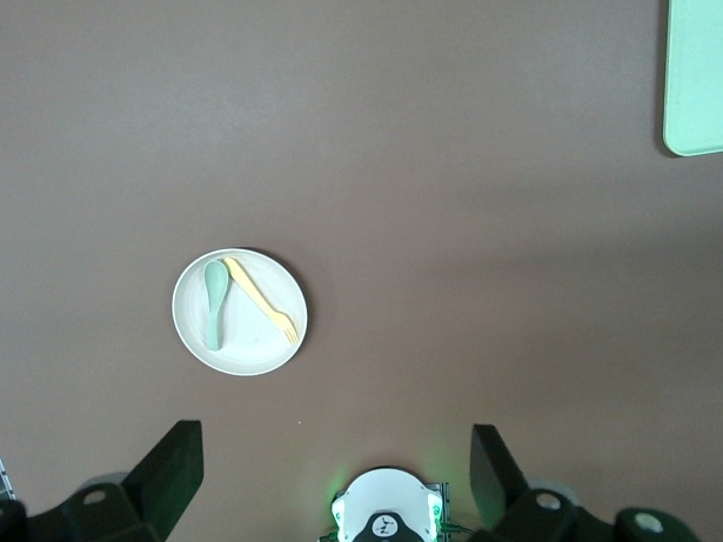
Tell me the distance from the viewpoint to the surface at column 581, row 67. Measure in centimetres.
around 58.5 centimetres
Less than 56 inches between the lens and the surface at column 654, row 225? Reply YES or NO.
YES
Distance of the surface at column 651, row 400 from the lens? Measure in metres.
around 0.710 metres
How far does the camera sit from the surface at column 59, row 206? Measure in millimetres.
around 655 millimetres
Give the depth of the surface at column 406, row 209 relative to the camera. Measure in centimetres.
around 64.2 centimetres
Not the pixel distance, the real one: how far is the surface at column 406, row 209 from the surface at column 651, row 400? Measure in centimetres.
around 49.9 centimetres
